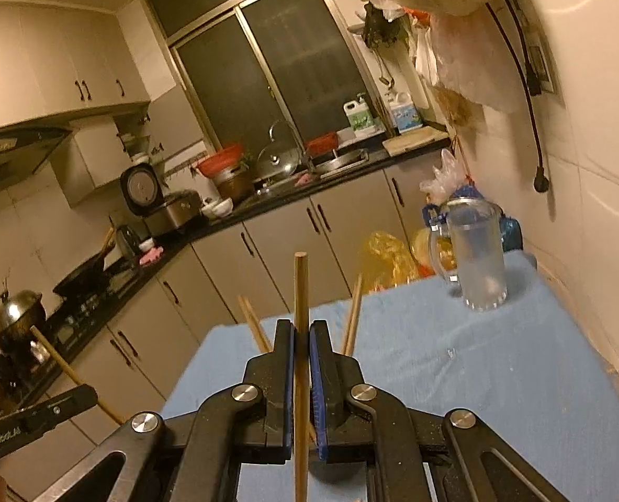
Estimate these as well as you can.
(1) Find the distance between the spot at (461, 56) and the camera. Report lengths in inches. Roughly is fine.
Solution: 19 in
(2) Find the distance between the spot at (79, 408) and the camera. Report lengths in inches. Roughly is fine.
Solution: 6 in
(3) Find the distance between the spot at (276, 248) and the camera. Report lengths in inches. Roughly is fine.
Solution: 64 in
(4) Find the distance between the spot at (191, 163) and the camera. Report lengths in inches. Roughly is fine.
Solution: 80 in
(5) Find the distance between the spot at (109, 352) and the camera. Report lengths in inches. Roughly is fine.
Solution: 39 in
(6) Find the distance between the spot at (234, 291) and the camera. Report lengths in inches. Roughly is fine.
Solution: 70 in
